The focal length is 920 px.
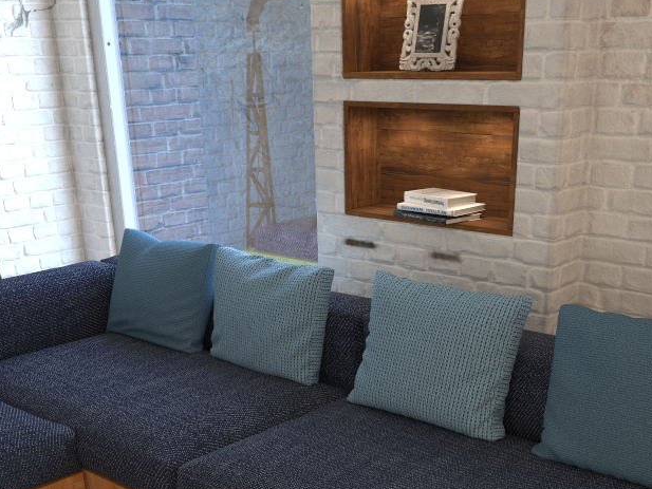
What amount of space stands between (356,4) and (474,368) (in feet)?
4.40

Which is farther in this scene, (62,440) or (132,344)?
(132,344)

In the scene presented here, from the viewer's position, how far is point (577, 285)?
294cm

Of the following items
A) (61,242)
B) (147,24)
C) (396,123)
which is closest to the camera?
(396,123)

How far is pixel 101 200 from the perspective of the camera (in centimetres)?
465

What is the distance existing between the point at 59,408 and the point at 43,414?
6 cm

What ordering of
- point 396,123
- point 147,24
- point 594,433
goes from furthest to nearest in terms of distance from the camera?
1. point 147,24
2. point 396,123
3. point 594,433

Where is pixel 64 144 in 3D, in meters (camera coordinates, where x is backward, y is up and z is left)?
(-4.73, 0.46, 1.26)

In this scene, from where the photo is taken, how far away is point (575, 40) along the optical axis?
2.72 m

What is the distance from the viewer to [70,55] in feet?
15.1

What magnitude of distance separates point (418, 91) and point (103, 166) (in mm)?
2074

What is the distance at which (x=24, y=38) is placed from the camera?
4.55m

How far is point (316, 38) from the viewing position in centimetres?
331

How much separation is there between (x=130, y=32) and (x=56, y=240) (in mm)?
1056

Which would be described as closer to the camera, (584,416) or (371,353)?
(584,416)

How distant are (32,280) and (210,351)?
77cm

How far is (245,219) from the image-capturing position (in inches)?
162

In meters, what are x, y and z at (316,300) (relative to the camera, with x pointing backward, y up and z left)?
(-3.02, -0.18, 0.03)

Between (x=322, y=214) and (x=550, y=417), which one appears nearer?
(x=550, y=417)

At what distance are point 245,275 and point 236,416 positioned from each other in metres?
0.60

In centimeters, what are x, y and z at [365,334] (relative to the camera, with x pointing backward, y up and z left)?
(-299, -29, -13)

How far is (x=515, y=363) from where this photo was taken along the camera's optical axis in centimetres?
260

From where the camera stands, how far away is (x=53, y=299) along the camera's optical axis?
140 inches
